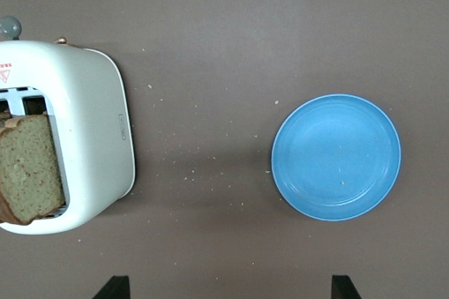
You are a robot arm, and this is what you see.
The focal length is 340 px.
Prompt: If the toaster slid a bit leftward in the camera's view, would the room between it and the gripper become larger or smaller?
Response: Larger.

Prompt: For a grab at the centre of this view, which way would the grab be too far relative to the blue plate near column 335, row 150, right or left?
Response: Left.

